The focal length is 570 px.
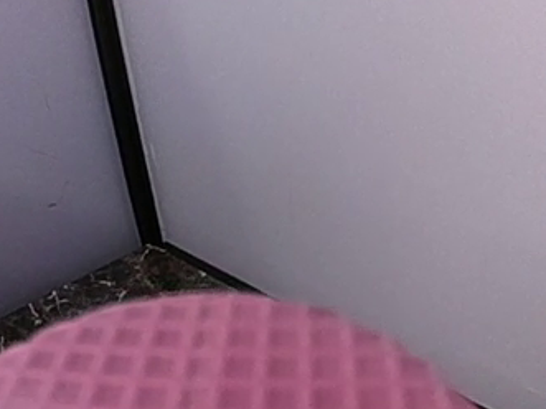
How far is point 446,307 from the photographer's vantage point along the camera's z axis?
0.550 meters

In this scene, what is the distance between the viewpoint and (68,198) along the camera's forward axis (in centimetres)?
85.7

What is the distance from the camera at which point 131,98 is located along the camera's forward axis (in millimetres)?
872

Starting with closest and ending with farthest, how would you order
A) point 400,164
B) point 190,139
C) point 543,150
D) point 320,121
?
1. point 543,150
2. point 400,164
3. point 320,121
4. point 190,139

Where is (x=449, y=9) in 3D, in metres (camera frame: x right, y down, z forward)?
(0.146, -0.162, 0.435)

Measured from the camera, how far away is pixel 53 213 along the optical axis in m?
0.845

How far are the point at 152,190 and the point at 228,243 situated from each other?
7.84 inches

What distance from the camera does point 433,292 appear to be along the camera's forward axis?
0.556m

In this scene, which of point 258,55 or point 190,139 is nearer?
point 258,55

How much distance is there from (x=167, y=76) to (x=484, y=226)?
19.15 inches

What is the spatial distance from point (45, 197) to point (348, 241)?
48.5 centimetres

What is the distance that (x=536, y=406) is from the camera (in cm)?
49.4

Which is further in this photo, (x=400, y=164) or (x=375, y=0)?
(x=400, y=164)

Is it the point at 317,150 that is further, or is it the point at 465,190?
the point at 317,150

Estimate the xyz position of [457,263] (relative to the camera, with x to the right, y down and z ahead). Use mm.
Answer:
(177, 53, 520)

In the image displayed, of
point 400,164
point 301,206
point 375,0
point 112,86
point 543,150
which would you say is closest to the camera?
point 543,150

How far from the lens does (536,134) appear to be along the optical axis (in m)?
0.418

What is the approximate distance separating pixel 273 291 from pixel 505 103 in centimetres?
44.2

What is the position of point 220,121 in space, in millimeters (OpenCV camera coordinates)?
(-67, -108, 725)

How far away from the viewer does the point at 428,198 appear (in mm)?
523

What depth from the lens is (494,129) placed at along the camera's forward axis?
44.7cm

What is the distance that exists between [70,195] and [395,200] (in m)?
0.535

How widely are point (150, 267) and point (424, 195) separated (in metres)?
0.483
